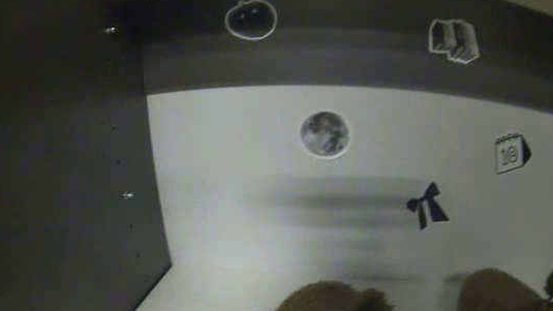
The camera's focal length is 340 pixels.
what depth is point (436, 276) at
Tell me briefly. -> Estimated at 27.0 centimetres.
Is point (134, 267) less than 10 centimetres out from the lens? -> No.
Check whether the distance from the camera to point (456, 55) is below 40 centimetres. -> Yes.
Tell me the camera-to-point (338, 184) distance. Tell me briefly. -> Close to 27.7 centimetres.
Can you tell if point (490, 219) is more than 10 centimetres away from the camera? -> Yes.
